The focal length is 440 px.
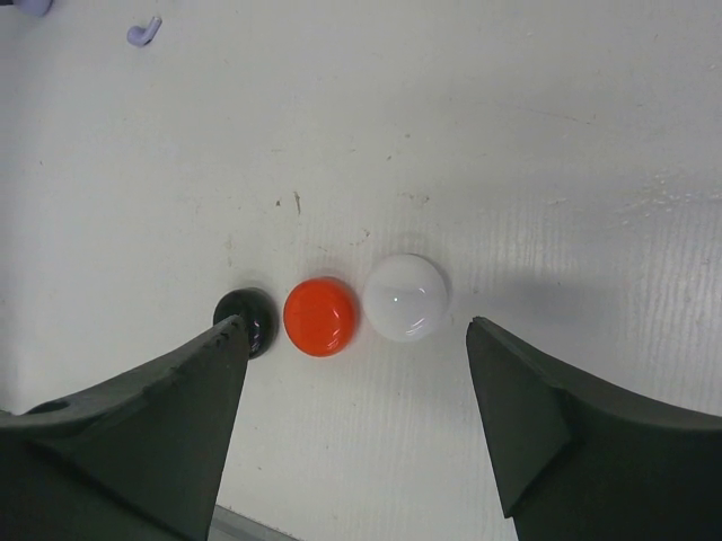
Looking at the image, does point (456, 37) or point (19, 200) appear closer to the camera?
point (456, 37)

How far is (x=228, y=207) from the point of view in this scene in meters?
0.323

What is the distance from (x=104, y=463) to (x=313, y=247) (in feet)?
0.747

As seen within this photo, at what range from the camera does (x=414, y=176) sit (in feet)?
0.840

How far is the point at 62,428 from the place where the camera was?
5.8 centimetres

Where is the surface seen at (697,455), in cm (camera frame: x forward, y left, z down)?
(4.9, -3.8, 2.1)

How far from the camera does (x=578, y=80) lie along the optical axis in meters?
0.215

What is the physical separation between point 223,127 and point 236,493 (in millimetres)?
273

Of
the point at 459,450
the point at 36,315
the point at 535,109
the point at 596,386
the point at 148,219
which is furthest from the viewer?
the point at 36,315

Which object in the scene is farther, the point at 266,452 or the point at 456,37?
the point at 266,452

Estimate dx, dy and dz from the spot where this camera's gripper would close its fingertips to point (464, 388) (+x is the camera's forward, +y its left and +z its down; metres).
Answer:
(0.097, -0.058, 0.047)

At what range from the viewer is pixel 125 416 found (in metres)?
0.073

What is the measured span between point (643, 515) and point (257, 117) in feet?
1.008

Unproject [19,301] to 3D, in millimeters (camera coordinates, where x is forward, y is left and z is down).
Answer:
(463, 366, 30)

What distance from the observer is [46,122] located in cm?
42.9

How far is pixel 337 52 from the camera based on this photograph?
277 millimetres

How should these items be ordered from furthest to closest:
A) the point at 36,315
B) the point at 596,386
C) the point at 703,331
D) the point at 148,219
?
1. the point at 36,315
2. the point at 148,219
3. the point at 703,331
4. the point at 596,386

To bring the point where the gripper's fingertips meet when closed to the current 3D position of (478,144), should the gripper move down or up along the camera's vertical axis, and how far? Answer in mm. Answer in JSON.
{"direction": "up", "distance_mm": 88}

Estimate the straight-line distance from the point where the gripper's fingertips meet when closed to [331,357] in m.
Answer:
0.143

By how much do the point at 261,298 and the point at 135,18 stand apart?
26.8 cm

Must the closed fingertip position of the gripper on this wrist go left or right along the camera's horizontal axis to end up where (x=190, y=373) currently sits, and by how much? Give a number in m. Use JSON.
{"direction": "left", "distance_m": 0.038}

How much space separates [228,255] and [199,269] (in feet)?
0.107

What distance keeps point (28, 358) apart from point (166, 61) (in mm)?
343

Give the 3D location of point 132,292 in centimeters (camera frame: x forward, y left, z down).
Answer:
(37.6, 19.9, 1.6)

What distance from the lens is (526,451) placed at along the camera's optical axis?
3.91 inches

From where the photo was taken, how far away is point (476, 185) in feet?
0.786
